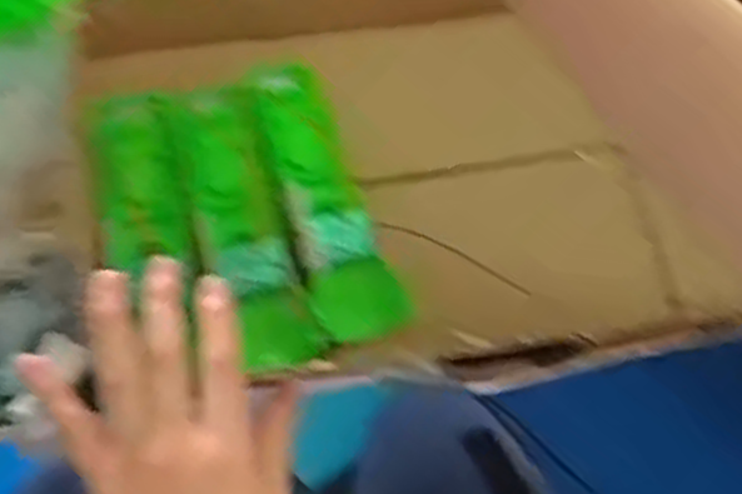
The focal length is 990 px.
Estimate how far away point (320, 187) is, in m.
0.542
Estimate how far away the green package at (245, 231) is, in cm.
54.3
